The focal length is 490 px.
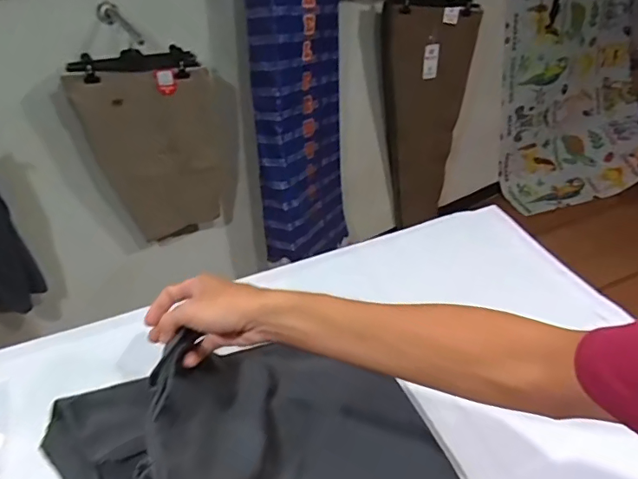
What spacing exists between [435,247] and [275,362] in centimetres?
30.8

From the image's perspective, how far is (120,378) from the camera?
578 millimetres

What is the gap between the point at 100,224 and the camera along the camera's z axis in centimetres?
157.5

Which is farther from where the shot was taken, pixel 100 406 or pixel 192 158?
pixel 192 158

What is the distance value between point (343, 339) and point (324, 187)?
4.474ft

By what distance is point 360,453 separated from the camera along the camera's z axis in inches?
18.33

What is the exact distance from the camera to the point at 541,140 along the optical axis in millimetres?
2449

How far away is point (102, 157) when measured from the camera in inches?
56.91

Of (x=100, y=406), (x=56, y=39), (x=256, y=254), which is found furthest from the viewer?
(x=256, y=254)

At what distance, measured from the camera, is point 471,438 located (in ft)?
1.666

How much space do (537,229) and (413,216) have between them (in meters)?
0.670

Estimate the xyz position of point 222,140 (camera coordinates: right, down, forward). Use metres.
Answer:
(-0.317, -0.326, 1.610)

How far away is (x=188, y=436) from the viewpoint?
0.409 metres

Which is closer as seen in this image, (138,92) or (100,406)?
(100,406)

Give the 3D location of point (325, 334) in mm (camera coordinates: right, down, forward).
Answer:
(6, 87, 451)

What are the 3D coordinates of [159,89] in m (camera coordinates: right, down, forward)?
(-0.444, -0.415, 1.364)

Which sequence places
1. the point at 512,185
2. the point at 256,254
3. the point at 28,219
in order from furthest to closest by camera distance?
the point at 512,185, the point at 256,254, the point at 28,219

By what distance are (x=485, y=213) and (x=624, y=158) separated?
6.695 ft

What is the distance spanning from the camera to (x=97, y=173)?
58.39 inches

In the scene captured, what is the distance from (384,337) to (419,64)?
160.2cm

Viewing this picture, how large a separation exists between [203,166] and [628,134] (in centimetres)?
210.2

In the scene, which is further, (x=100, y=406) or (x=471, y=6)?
(x=471, y=6)

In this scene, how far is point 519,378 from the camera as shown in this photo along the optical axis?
39.1 cm
